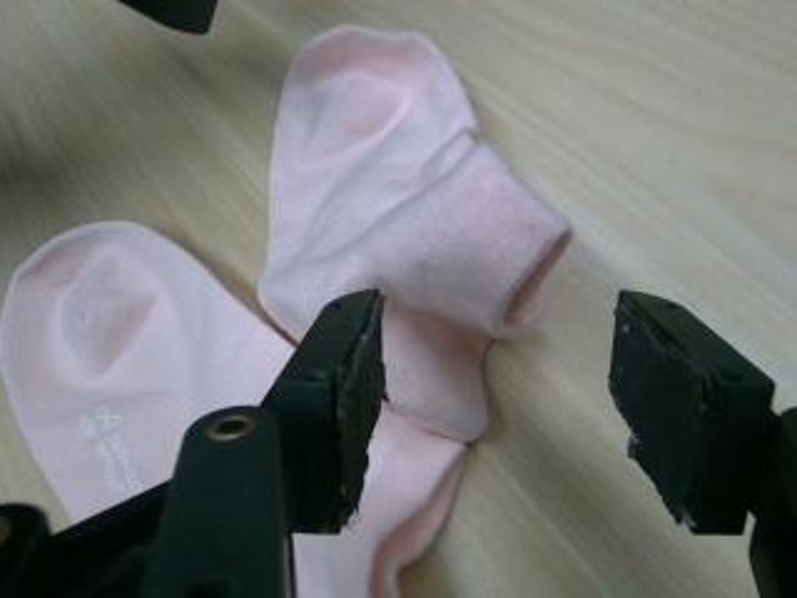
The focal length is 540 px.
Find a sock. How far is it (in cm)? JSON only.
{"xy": [135, 352], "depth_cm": 18.3}
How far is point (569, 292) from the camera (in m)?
0.16
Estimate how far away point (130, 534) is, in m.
0.06
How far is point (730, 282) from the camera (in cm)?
15.2
